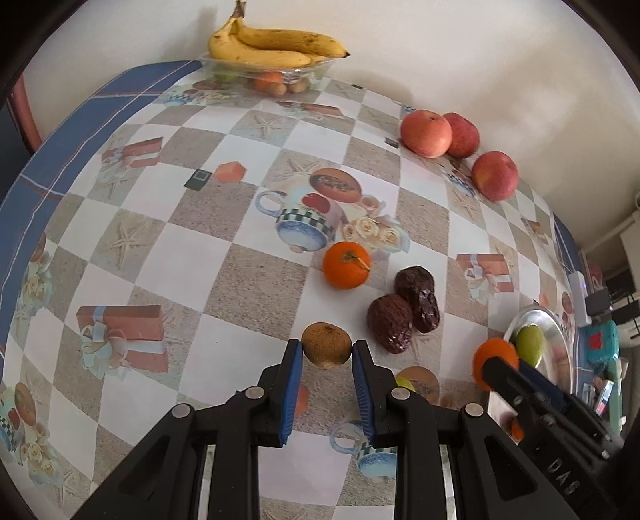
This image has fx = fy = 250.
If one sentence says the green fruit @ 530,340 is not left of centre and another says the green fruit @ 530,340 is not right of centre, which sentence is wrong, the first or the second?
The second.
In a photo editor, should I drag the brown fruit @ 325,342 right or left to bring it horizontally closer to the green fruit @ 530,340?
Right.
